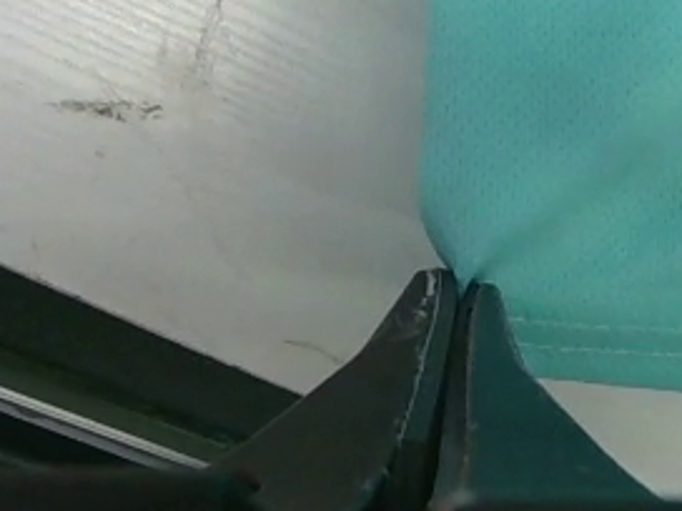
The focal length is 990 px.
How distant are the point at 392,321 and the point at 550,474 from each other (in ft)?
0.159

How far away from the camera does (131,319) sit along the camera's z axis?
19.8 centimetres

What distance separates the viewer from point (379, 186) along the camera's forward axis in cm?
18.6

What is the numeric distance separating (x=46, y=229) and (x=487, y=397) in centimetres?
11.9

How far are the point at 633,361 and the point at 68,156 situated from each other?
115 millimetres

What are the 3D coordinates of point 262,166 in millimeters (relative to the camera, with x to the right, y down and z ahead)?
(-14, -17, 186)

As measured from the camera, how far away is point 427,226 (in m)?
0.187

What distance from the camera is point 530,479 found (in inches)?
3.00

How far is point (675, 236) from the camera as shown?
0.597 feet

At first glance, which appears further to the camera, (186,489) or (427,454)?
(427,454)

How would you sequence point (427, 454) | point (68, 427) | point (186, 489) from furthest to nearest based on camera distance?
1. point (68, 427)
2. point (427, 454)
3. point (186, 489)

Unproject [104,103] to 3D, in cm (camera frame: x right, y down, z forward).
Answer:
(-4.2, -2.7, 18.3)

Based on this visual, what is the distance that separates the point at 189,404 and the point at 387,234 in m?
0.054

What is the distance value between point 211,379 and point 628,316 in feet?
0.273

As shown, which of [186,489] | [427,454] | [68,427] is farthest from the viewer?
[68,427]

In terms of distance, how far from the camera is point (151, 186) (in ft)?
0.617

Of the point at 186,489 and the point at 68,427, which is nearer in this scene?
the point at 186,489

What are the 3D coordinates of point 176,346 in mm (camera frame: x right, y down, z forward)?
(-31, 18, 201)

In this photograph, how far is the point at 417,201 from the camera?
187mm

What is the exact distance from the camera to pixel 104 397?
210 millimetres

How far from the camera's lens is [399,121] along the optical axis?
0.181 meters
